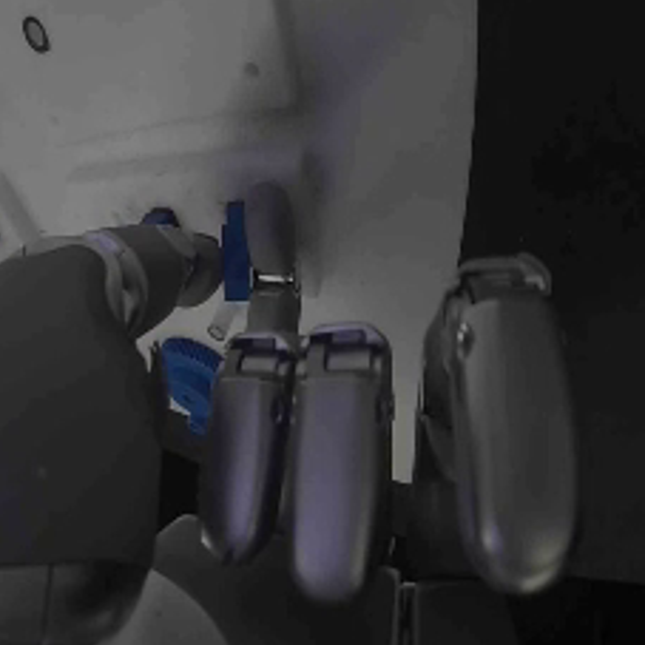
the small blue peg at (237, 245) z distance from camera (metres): 0.130
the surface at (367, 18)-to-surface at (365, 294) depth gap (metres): 0.069
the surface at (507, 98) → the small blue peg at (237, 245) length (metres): 0.093
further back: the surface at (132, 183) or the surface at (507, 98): surface at (132, 183)
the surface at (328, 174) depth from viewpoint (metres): 0.126
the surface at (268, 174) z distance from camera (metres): 0.122
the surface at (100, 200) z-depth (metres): 0.145
